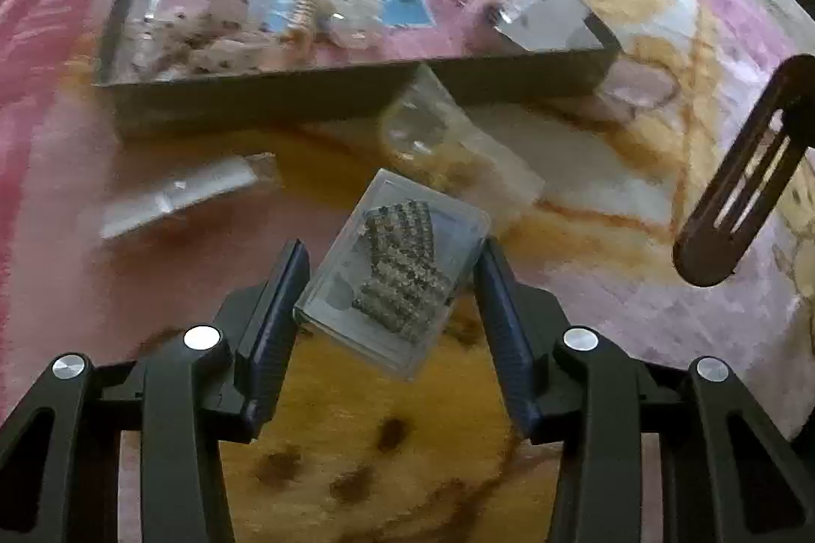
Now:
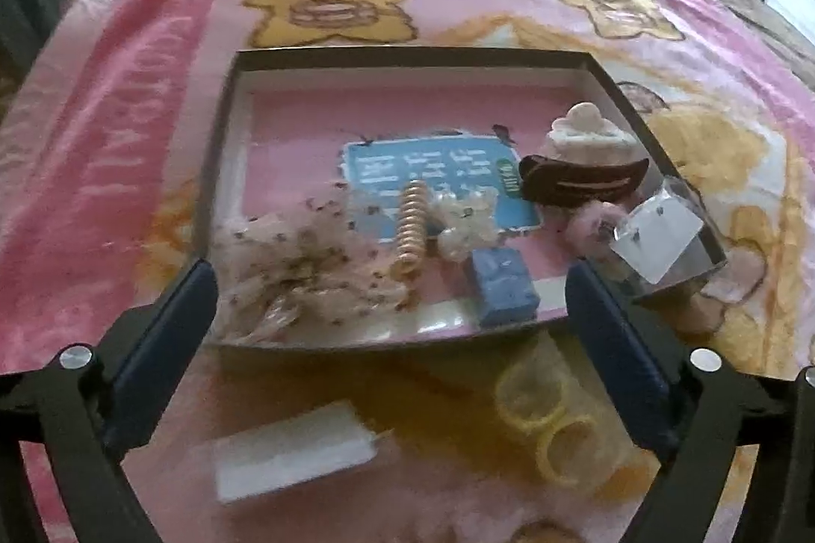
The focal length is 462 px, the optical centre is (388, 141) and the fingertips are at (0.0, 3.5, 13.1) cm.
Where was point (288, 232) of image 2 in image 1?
[188, 13]
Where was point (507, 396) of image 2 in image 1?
[390, 130]
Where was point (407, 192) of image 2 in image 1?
out of view
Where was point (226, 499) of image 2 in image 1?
[110, 234]
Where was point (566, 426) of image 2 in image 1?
[460, 159]
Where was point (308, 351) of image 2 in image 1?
[194, 82]
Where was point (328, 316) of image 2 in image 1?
[216, 59]
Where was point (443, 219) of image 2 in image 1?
[333, 10]
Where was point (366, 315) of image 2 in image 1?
[252, 55]
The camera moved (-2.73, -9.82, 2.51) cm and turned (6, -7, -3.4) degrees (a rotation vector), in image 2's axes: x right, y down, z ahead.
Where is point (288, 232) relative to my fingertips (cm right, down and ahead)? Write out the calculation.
Match in image 1: (188, 13)
Lens distortion: too large to triangulate
Depth by eye ≈ 22.8 cm
Right of the camera ≈ -5.1 cm
Down from the camera ≈ 4.6 cm
Offset = (right, down, depth) - fingertips = (-5.1, 4.6, 22.8) - (0.0, 3.5, 13.1) = (-5.1, 1.1, 9.7) cm
Between the fingers? no
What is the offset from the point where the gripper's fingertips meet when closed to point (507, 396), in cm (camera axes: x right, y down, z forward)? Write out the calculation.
Match in image 1: (390, 130)
Lens distortion: too large to triangulate
Depth by eye ≈ 18.2 cm
Right of the camera ≈ 5.4 cm
Down from the camera ≈ 11.6 cm
Offset = (right, down, depth) - fingertips = (5.4, 11.6, 18.2) - (0.0, 3.5, 13.1) = (5.4, 8.1, 5.1) cm
Between the fingers? no
